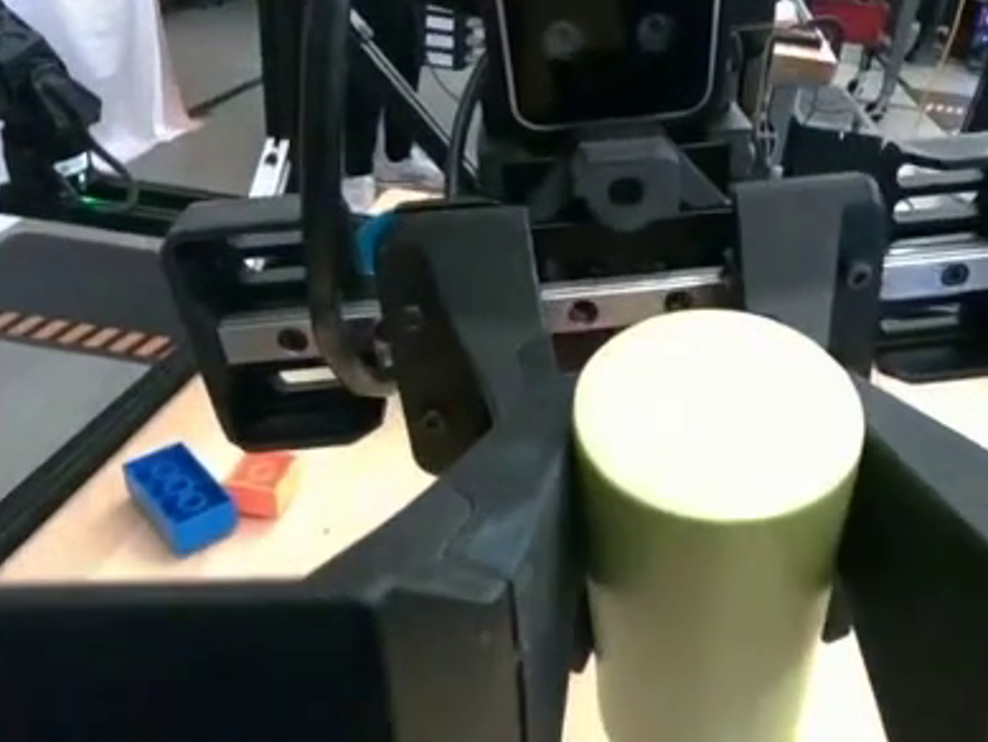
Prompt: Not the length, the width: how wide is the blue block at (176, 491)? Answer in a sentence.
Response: My estimate is 3.7 cm.

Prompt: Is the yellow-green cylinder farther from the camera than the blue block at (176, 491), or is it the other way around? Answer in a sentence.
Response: The blue block is the farther one.

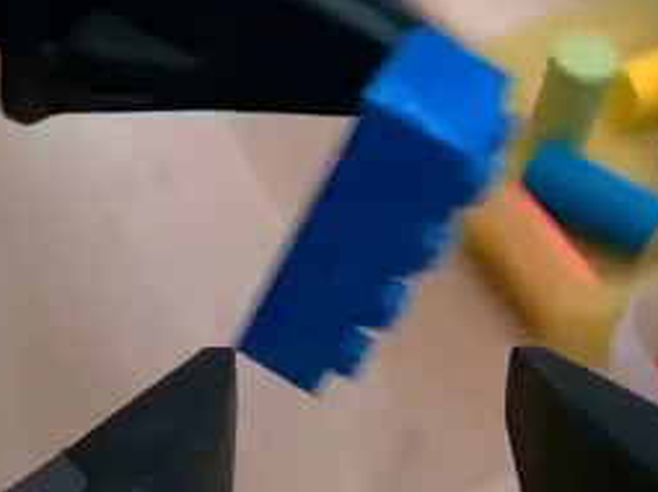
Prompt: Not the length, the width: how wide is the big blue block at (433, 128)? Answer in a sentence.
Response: My estimate is 2.0 cm.

